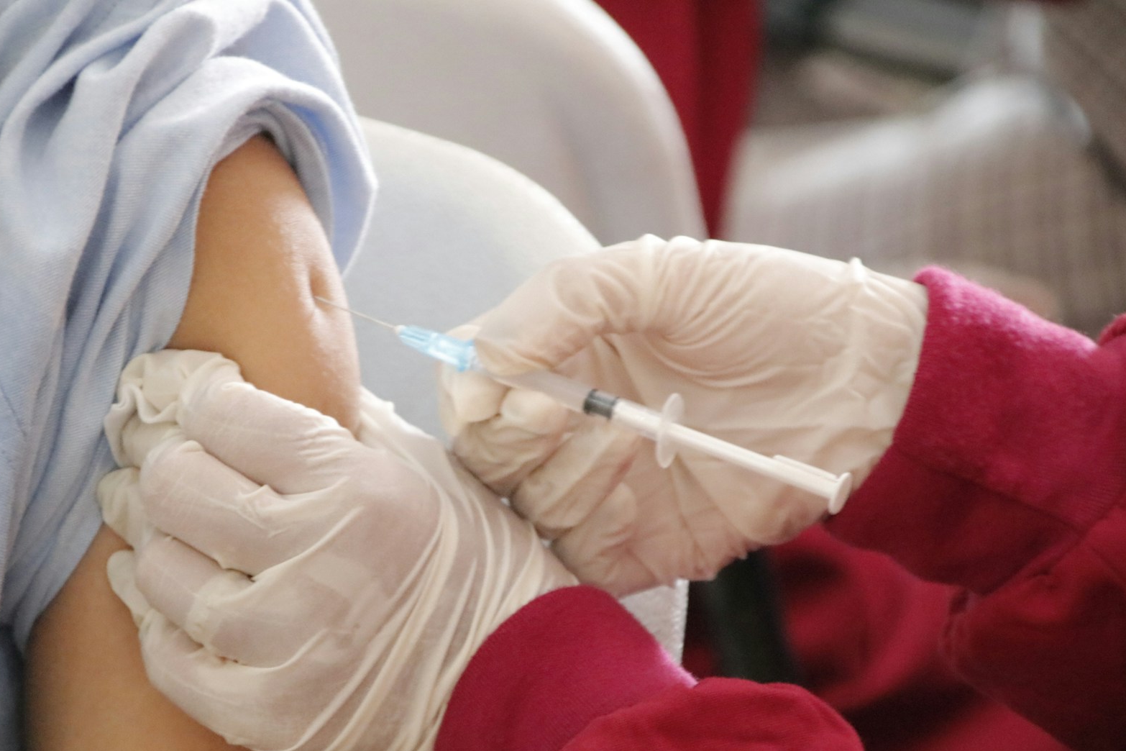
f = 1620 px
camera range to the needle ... 38.1 cm.
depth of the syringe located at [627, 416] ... 36.6 cm.
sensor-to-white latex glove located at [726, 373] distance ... 41.0 cm.
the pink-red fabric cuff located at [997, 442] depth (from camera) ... 39.1 cm.
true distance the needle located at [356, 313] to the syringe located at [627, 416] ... 6.8 cm.
